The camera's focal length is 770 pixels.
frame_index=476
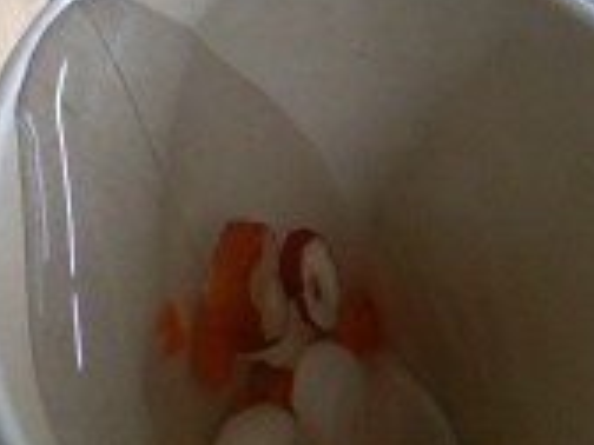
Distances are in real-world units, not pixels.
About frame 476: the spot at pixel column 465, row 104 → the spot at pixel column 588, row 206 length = 1.0 inches
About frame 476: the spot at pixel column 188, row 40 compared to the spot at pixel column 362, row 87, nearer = the spot at pixel column 188, row 40
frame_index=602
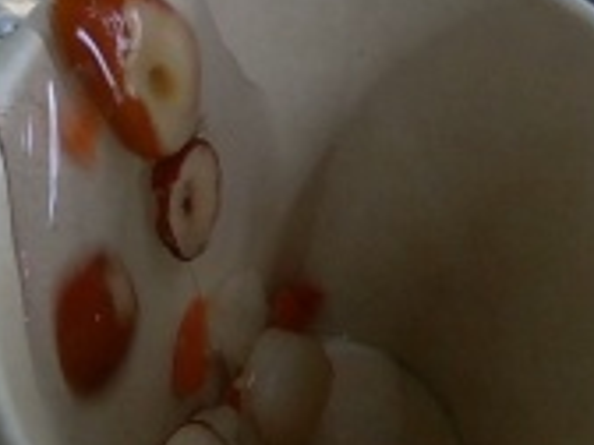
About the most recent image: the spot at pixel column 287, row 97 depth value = 4.7 inches
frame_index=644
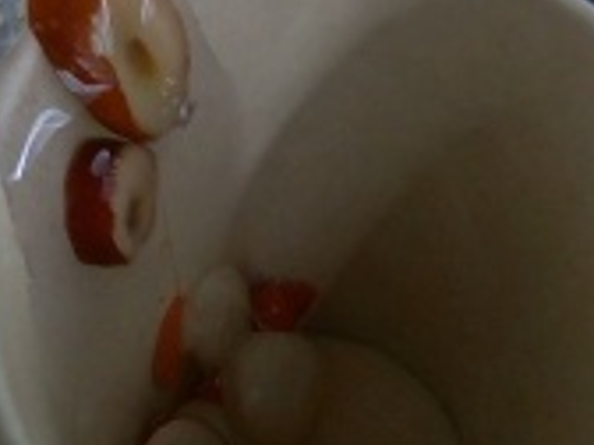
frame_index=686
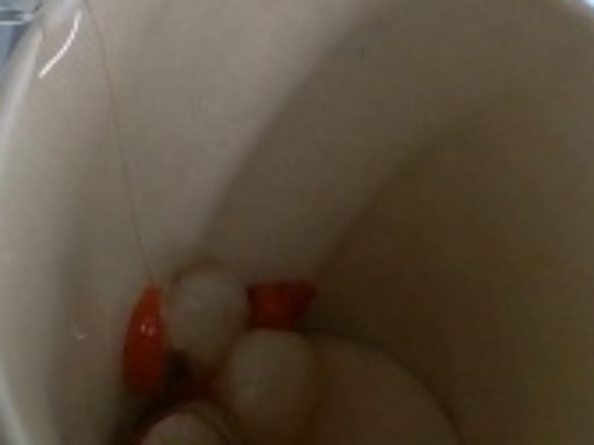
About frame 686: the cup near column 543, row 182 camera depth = 4.1 inches
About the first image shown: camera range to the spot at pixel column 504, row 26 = 3.9 inches
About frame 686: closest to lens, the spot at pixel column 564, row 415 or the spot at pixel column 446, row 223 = the spot at pixel column 564, row 415
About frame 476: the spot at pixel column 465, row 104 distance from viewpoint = 4.4 inches
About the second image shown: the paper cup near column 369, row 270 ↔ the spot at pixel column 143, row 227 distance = 2.6 inches
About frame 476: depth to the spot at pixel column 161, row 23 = 3.6 inches
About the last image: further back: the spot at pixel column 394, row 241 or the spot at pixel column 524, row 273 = the spot at pixel column 394, row 241
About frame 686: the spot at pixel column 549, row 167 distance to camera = 4.0 inches
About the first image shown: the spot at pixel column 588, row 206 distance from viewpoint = 3.8 inches
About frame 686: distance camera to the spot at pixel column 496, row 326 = 5.0 inches
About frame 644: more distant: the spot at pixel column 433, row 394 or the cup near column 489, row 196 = the spot at pixel column 433, row 394
